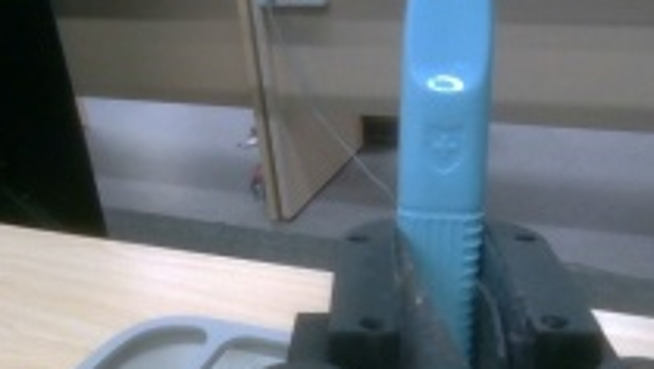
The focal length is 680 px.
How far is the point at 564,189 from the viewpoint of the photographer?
1.902m

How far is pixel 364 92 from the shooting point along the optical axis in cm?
161.6

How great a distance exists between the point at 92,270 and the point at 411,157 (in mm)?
460

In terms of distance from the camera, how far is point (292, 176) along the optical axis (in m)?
1.863

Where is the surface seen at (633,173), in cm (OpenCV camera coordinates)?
(90.5, -3.2, 195.0)

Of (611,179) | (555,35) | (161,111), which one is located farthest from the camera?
(161,111)

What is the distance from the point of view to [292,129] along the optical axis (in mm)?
1813

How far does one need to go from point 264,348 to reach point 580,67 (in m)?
1.291

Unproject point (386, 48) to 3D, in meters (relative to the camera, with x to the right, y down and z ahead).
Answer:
(0.136, -0.302, 1.541)

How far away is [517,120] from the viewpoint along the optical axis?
147.8cm

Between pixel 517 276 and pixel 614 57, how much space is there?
54.67 inches

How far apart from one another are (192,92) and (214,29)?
187 millimetres

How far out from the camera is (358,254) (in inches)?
3.61

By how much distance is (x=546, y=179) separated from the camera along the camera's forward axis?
1968 mm

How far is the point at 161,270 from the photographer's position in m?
0.499

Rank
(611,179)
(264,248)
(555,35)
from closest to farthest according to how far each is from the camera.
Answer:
(555,35) → (264,248) → (611,179)

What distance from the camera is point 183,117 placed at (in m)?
2.761

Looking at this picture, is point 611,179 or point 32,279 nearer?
point 32,279

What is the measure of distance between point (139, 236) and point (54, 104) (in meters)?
0.545

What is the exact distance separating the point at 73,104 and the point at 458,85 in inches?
58.18

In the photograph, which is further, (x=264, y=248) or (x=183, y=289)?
(x=264, y=248)

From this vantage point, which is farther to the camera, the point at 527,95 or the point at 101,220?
the point at 101,220

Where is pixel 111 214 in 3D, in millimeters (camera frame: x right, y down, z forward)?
(-629, 91, 2043)
